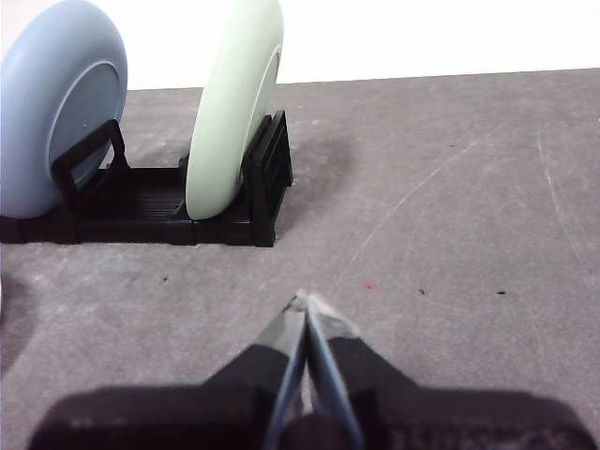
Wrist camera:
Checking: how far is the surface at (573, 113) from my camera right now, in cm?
About 53.7 centimetres
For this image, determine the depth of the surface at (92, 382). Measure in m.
About 0.258 metres
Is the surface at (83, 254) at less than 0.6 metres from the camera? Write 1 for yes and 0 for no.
1
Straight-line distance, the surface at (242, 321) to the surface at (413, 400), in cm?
About 24.6 centimetres
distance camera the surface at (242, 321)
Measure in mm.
About 291 millimetres
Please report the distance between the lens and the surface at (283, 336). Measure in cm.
About 10.0 centimetres
